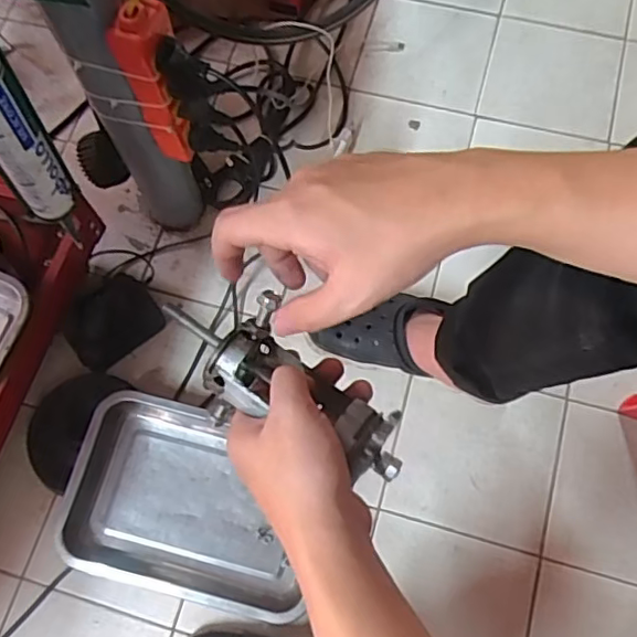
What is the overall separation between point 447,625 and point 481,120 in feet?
2.348

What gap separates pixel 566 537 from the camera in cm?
77.7

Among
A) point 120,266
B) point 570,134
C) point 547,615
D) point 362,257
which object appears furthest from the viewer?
point 570,134

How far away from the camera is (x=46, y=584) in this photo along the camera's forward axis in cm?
79.1

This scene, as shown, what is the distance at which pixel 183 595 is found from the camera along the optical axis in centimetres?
73.1

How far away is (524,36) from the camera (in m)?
1.033

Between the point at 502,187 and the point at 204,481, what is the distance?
0.632m

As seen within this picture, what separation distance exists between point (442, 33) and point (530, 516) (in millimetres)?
763

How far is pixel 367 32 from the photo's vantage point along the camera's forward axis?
1054 millimetres

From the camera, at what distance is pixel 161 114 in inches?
26.84

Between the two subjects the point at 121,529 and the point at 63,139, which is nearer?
the point at 121,529

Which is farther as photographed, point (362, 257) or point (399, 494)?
point (399, 494)

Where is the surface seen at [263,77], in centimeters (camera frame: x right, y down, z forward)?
(-8.8, -38.5, 101.7)

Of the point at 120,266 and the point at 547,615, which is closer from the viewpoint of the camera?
the point at 547,615

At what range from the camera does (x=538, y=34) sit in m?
1.038

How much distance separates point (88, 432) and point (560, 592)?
1.977 feet

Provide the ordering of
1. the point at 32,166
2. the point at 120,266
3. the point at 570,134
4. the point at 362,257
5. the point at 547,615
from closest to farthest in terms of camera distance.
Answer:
the point at 362,257 < the point at 32,166 < the point at 547,615 < the point at 120,266 < the point at 570,134

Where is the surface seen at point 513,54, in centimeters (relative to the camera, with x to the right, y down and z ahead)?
(31.3, -42.2, 101.9)

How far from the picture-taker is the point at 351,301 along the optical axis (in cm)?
30.9

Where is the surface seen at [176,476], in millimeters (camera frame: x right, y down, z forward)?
(-182, 202, 809)

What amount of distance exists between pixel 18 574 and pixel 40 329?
0.312 m

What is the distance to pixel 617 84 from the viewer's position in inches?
39.24

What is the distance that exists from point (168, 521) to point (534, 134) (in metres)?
0.777
